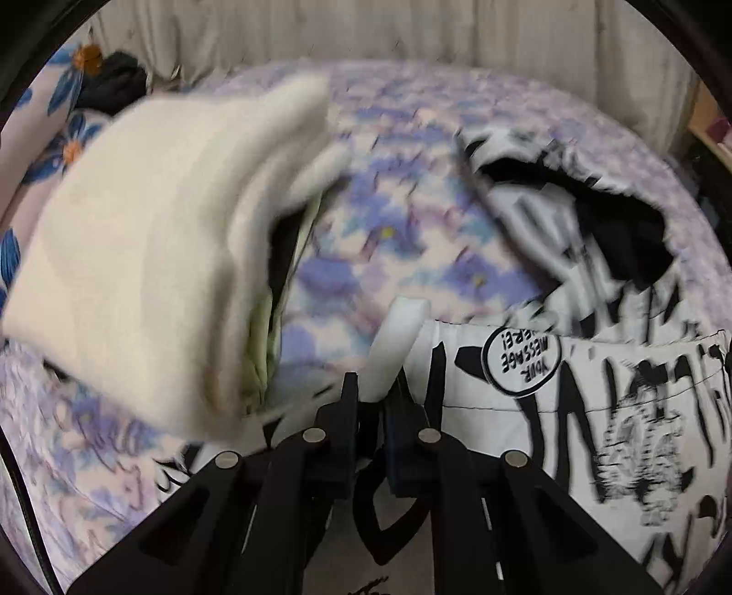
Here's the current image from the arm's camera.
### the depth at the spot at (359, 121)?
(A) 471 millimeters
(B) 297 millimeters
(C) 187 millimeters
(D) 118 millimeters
(B) 297 millimeters

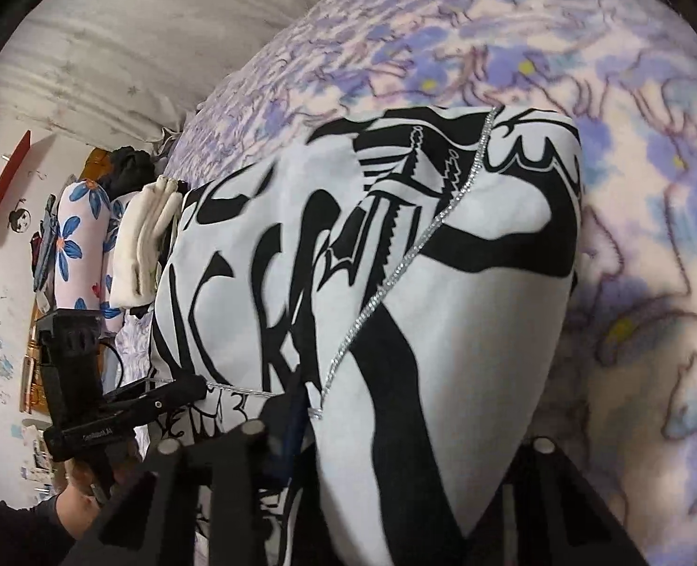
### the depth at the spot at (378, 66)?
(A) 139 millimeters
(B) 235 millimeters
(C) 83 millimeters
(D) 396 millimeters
(B) 235 millimeters

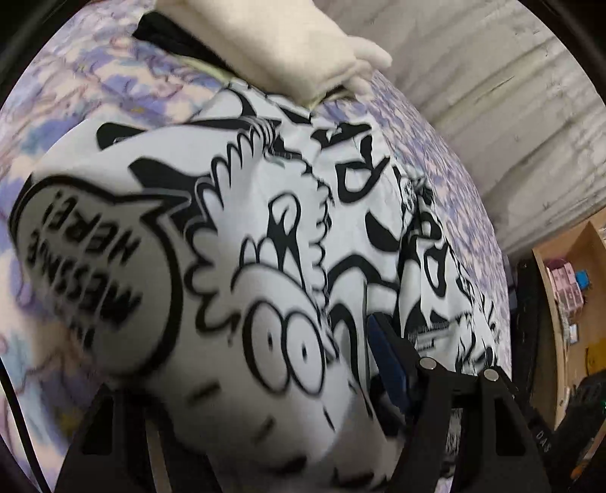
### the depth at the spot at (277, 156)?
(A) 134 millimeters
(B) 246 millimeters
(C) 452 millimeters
(A) 134 millimeters

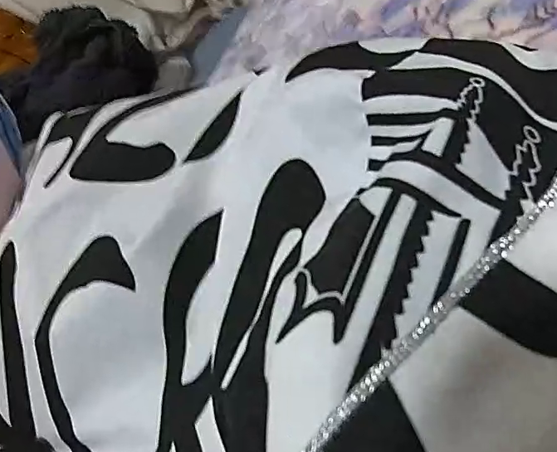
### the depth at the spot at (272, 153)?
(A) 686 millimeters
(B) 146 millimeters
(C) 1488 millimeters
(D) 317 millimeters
(B) 146 millimeters

